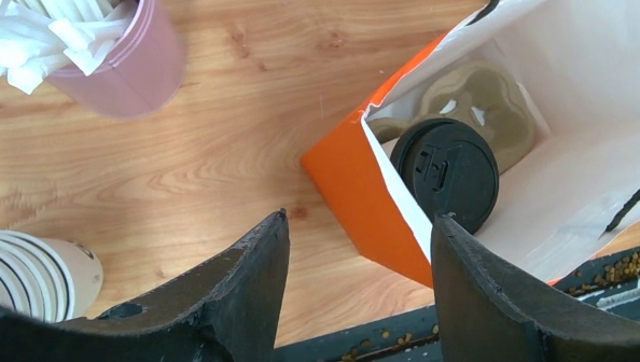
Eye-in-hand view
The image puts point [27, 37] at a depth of 22.4cm.
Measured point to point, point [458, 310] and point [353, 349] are 37.1cm apart.
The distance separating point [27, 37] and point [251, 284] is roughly 19.6cm.
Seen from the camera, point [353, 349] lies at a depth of 45.0cm.
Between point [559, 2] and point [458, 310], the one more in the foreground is point [458, 310].
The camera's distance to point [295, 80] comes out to 44.9cm.
